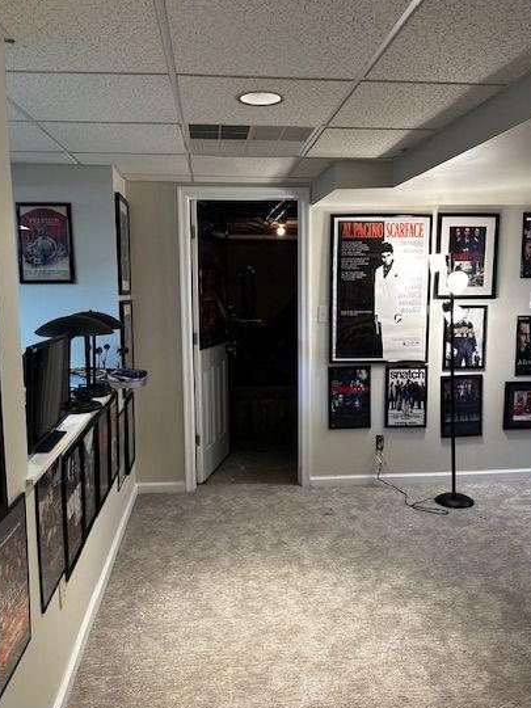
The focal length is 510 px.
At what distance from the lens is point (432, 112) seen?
6.70ft

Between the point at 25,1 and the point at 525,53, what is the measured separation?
139 centimetres

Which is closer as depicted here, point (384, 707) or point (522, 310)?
point (384, 707)

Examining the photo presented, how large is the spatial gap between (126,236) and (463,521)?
289cm

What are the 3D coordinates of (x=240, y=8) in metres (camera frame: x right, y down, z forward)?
(-0.06, -0.86, 1.25)

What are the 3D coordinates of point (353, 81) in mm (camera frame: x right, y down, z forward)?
(303, -939, 1742)

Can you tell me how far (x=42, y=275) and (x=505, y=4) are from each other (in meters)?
2.57

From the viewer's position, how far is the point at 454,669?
203 centimetres

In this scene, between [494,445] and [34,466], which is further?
[494,445]

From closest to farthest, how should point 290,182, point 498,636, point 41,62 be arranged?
point 41,62 < point 498,636 < point 290,182

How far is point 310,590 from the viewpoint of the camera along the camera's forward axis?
2558 millimetres

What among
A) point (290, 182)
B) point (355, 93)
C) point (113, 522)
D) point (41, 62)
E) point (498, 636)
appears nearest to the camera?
point (41, 62)

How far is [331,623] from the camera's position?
2311mm

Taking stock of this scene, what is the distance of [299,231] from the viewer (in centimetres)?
366

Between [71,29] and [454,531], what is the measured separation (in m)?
3.17

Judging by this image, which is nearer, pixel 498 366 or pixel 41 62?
pixel 41 62

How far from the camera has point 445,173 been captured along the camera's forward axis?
99.1 inches

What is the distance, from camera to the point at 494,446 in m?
3.97

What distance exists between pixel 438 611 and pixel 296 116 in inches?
91.0

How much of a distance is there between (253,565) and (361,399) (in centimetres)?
154

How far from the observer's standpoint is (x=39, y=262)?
116 inches

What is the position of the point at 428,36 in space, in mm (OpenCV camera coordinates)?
(455, -891, 1416)

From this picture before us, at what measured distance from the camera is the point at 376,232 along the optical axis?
3648 mm
